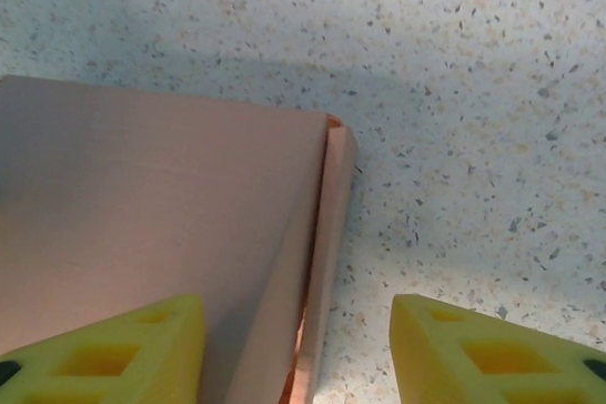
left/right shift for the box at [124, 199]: 5 centimeters left
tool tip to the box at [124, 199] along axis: 4 centimeters
